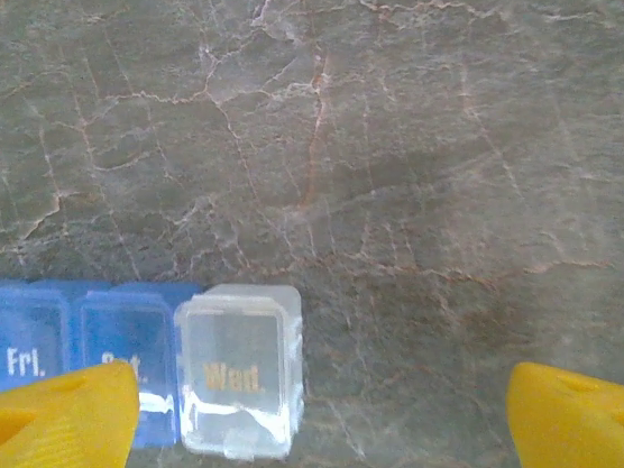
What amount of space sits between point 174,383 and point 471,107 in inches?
4.10

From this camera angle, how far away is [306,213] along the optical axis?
123mm

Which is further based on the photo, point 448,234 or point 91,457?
point 448,234

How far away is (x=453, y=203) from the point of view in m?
0.12

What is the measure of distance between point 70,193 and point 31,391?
7.5 cm

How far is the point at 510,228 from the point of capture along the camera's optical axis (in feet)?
0.38

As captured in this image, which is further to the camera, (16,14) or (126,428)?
(16,14)

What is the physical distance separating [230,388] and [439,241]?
0.216 ft

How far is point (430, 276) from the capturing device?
11.9 cm

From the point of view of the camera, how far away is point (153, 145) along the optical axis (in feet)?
0.42

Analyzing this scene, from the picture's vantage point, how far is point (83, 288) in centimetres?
12.0

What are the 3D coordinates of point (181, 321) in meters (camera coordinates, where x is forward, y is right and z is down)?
(0.110, -0.032, 0.022)

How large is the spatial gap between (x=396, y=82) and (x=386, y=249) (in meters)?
0.04

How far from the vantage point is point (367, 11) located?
11.4 centimetres

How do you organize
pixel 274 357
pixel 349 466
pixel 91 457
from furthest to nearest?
pixel 349 466 > pixel 274 357 > pixel 91 457

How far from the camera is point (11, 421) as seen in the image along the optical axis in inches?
2.83

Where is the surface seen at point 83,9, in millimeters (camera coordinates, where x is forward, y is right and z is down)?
(128, -68, -66)

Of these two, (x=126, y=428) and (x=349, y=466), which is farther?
(x=349, y=466)

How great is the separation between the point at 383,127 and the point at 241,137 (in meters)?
0.04

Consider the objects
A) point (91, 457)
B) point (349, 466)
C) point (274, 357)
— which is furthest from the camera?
point (349, 466)

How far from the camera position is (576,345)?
0.12 meters

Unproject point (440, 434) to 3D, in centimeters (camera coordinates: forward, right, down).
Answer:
(12.4, 3.6, 5.7)

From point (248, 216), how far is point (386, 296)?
4.5 centimetres
